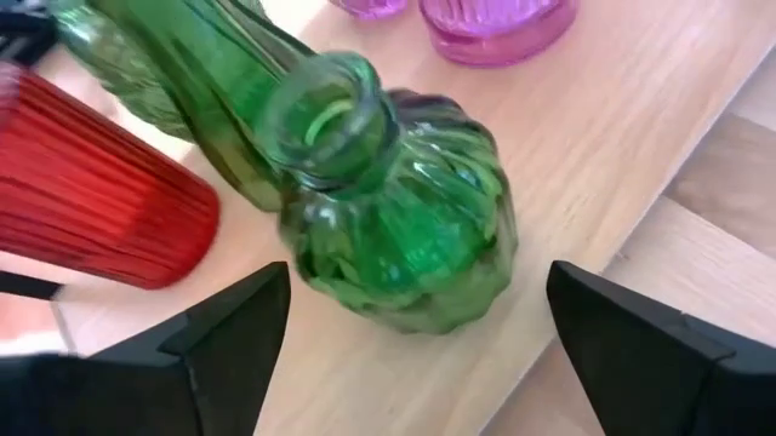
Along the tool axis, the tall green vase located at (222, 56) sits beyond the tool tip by 5.0 cm.
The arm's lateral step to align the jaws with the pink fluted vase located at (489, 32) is 3.6 cm to the right.
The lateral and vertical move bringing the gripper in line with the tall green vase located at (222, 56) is 6.7 cm to the left and 6.0 cm up.
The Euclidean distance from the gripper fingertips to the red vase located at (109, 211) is 15.6 cm.
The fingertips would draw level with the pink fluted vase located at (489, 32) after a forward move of 10.1 cm.
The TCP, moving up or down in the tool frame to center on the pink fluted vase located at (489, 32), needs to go 7.2 cm up.
